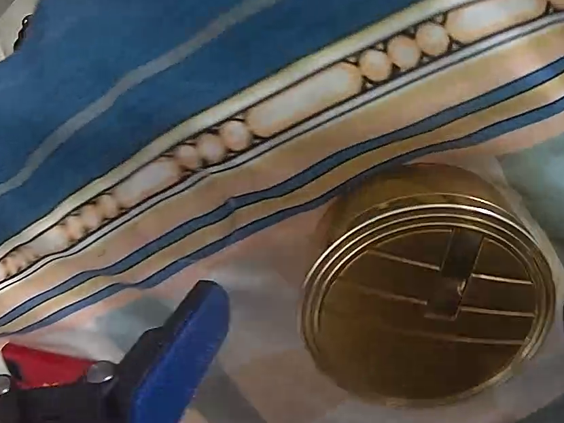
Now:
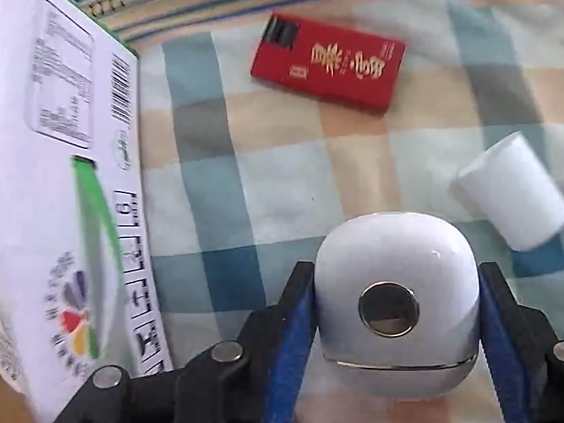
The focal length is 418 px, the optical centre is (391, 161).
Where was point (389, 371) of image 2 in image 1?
out of view
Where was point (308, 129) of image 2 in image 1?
out of view
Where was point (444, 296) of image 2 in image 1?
out of view
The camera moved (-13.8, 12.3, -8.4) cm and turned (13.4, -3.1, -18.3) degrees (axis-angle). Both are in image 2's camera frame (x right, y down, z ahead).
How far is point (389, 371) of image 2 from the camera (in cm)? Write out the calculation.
Same point in image 1: out of view, so can't triangulate
Estimated depth ~ 10.2 cm
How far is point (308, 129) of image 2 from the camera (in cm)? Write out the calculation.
Same point in image 1: out of view, so can't triangulate
Estimated depth ~ 18.9 cm
